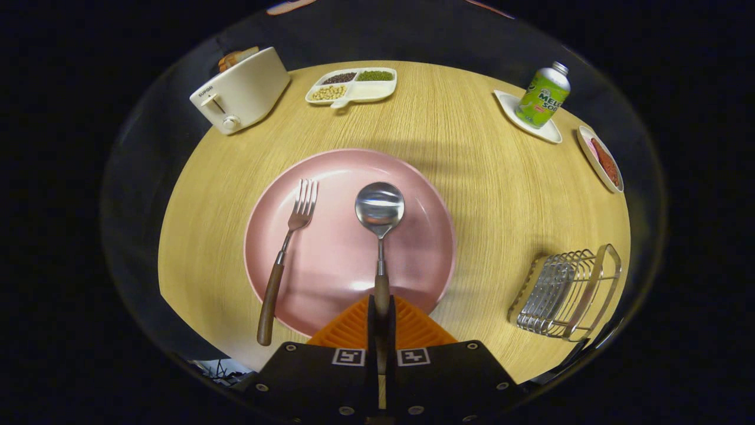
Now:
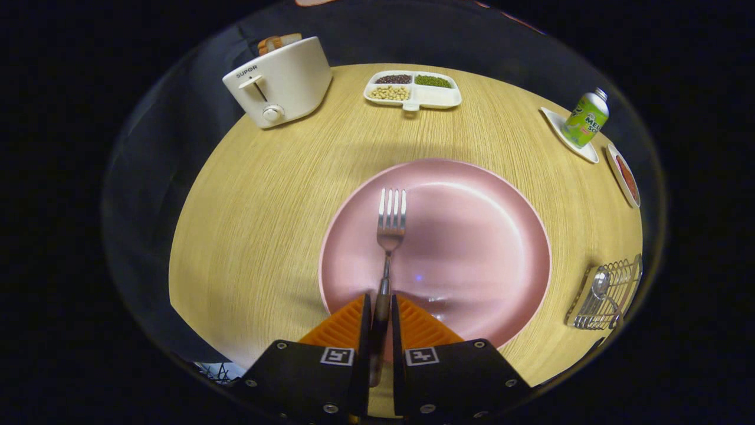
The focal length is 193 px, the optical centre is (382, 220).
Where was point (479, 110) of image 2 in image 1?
[414, 98]
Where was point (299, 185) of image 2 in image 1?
[246, 182]
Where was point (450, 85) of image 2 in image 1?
[391, 77]
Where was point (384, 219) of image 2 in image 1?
[297, 207]
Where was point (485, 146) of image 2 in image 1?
[407, 133]
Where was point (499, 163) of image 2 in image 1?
[420, 147]
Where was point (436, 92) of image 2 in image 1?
[372, 87]
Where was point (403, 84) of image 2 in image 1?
[345, 83]
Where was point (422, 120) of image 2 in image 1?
[351, 115]
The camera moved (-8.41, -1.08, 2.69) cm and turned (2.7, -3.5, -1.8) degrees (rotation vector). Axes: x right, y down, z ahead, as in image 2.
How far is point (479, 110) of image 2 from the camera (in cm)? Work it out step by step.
In image 1: (414, 98)
Lens distortion: too large to triangulate
Depth by eye: about 24.4 cm
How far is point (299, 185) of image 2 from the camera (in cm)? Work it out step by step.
In image 1: (246, 182)
Lens distortion: too large to triangulate
Depth by eye: about 21.8 cm
